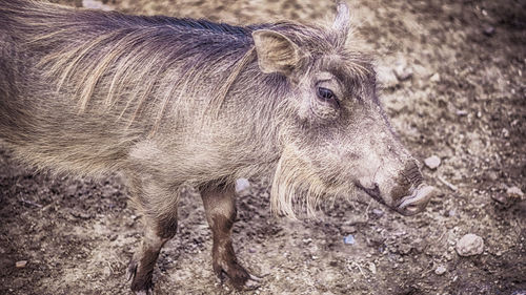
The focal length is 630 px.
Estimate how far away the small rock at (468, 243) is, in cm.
373.6
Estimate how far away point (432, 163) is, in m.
4.230
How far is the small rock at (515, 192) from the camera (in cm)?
407.0
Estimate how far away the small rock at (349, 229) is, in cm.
386.5
